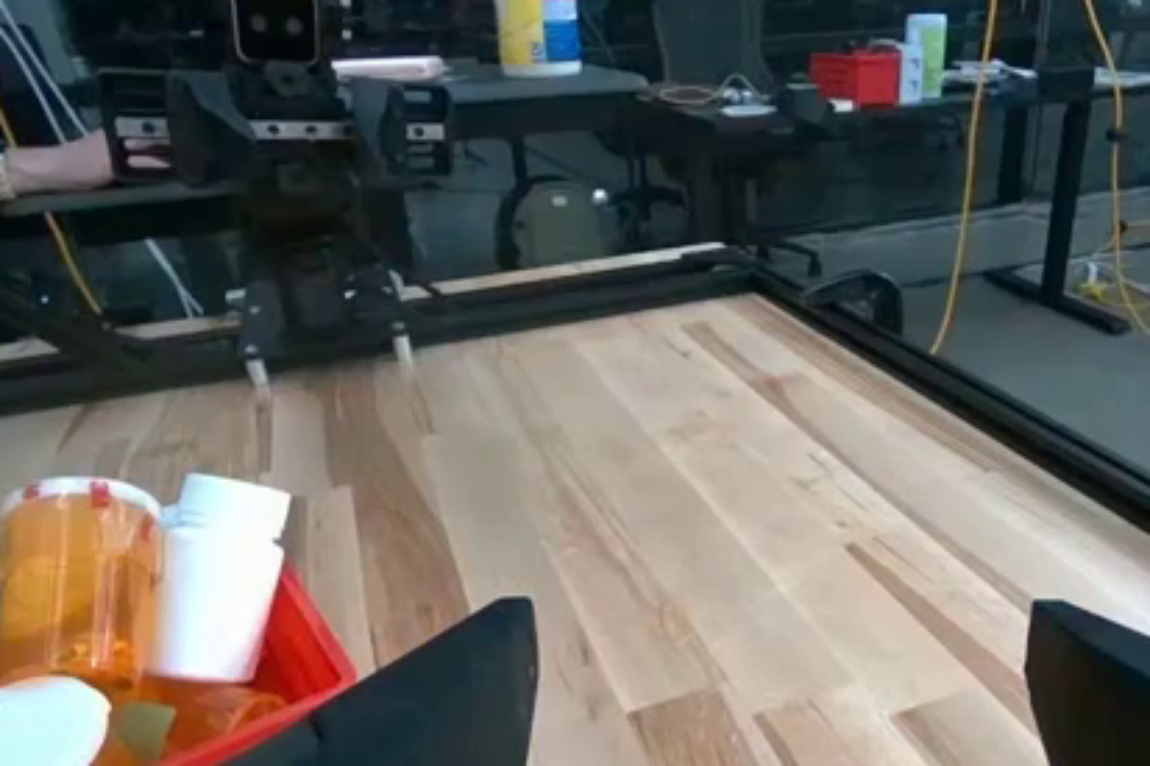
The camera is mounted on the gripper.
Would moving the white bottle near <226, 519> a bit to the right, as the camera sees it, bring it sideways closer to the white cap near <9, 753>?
No

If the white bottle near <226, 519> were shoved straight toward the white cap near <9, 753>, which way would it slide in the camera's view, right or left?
Left

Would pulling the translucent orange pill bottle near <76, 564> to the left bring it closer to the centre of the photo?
No

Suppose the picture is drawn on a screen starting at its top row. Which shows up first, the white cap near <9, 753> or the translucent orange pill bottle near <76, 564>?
The translucent orange pill bottle

